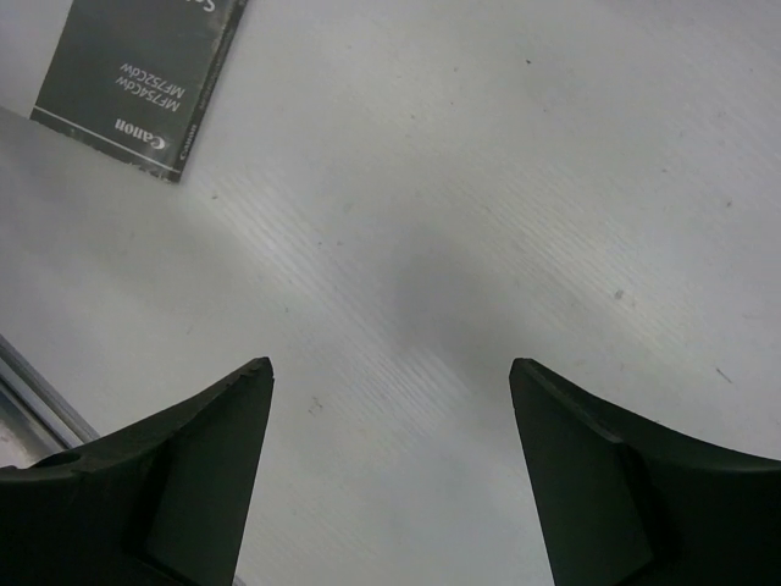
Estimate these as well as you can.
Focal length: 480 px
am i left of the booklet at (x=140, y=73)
No.
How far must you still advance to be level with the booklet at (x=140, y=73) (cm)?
~18.7 cm.
